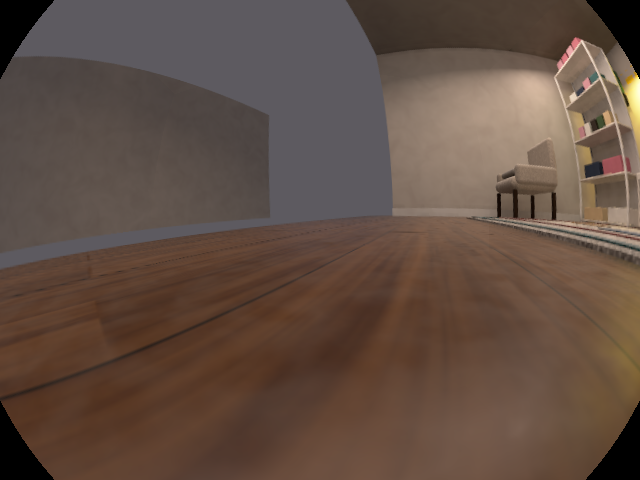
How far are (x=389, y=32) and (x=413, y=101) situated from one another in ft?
4.163

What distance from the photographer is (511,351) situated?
7.1 cm

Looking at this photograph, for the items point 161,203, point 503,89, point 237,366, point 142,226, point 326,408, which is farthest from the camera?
point 161,203

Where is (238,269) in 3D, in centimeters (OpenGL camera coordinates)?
(-11.2, -4.0, -28.0)

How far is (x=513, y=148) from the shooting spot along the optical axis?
2.086 metres

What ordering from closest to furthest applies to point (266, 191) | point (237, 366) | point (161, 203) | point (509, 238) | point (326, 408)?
1. point (326, 408)
2. point (237, 366)
3. point (509, 238)
4. point (161, 203)
5. point (266, 191)

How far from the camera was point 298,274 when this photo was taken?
25.2cm

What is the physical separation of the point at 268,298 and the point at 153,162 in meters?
4.394

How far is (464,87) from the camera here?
2.258 m

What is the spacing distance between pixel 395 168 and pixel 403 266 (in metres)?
3.189

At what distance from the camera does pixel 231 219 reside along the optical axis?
4.851 meters

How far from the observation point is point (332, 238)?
59.2 centimetres

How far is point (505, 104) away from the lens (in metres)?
1.979

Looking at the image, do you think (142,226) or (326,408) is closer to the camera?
(326,408)

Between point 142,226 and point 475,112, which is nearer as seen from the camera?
point 475,112

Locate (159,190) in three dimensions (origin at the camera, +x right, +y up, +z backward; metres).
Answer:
(-2.996, 0.924, -3.177)

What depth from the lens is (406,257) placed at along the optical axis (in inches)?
12.40

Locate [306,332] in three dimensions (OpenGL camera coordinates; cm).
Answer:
(-0.8, -5.6, -12.3)

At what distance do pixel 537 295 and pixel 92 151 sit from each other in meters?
4.502

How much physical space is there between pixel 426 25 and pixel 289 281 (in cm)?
399.0

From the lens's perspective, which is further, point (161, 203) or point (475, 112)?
point (161, 203)

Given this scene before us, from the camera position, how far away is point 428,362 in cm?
8.3

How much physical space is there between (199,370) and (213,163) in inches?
200.97
